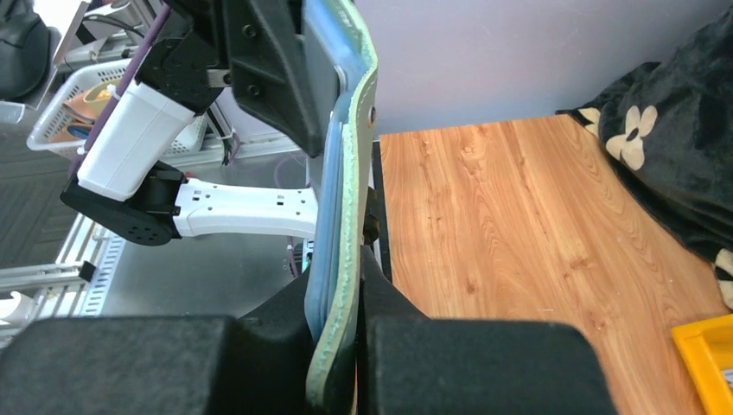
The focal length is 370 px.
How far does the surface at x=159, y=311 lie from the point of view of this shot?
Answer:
589 mm.
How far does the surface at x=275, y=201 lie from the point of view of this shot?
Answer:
473 mm.
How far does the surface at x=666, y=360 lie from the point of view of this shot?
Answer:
466 mm.
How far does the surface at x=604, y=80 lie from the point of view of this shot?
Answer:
722 mm.
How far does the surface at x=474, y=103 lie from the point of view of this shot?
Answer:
754 mm.
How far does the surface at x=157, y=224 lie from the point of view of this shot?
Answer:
435 mm.
